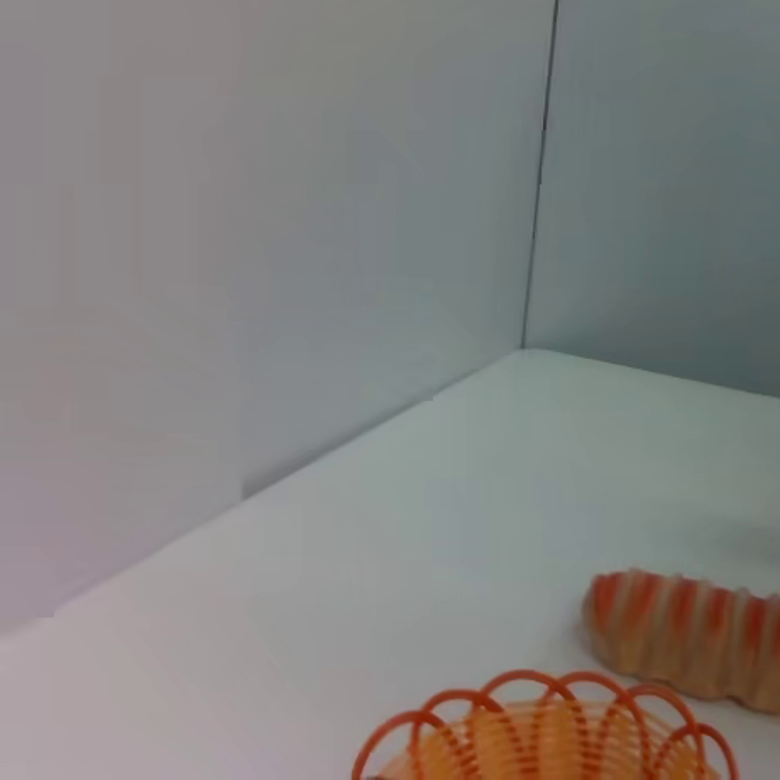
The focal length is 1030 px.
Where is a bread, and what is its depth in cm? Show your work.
Pixel: (740, 647)
Edge pixels: (725, 699), (749, 595)
Apparent size = sqrt((749 - 725)^2 + (699 - 595)^2) = 107 px
True size ≈ 4.7 cm
Depth = focal length * true size / apparent size = 1030 * 4.7 / 107 = 45.2 cm
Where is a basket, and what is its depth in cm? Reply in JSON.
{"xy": [538, 735], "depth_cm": 38.5}
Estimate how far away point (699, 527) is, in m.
0.63
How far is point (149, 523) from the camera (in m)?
0.54
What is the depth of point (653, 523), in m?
0.63
